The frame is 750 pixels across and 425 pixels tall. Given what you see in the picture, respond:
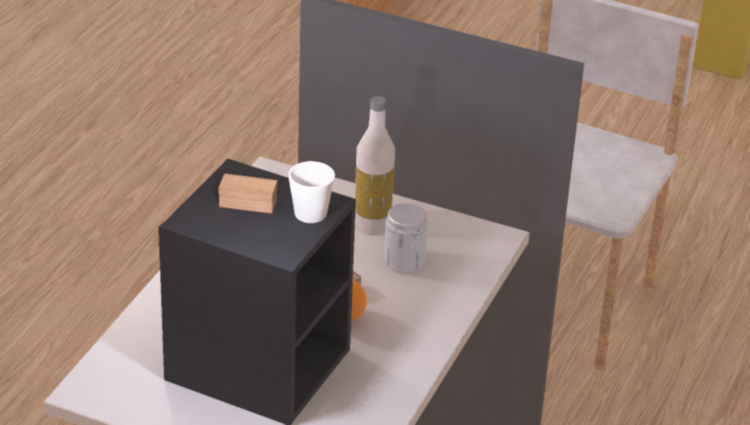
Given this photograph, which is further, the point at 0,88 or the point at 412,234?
the point at 0,88

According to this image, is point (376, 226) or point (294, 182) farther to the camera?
point (376, 226)

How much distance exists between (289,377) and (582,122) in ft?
9.261

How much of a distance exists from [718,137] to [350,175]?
6.549ft

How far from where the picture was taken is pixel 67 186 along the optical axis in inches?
218.28

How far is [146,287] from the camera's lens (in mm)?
3655

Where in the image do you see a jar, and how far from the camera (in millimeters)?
(405, 238), 3666 millimeters

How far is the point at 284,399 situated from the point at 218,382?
0.438 ft

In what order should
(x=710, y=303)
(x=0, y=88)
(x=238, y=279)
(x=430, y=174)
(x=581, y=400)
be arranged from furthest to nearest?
(x=0, y=88) > (x=710, y=303) > (x=581, y=400) > (x=430, y=174) > (x=238, y=279)

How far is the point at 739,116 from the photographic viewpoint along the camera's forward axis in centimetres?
599.3

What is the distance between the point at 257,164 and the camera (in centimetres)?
401.0

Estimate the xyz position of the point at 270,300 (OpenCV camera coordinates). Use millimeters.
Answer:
(-179, 150, 3205)

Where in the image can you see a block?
(248, 193)

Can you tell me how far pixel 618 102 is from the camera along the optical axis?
6034mm

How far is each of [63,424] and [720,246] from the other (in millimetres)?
1962

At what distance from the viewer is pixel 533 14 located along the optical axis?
647.0cm

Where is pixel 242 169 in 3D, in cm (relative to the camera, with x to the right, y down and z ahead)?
(-23.8, -7.7, 338.3)

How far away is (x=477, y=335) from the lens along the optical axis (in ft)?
14.279

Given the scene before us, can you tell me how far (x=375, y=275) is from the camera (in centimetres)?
371.2
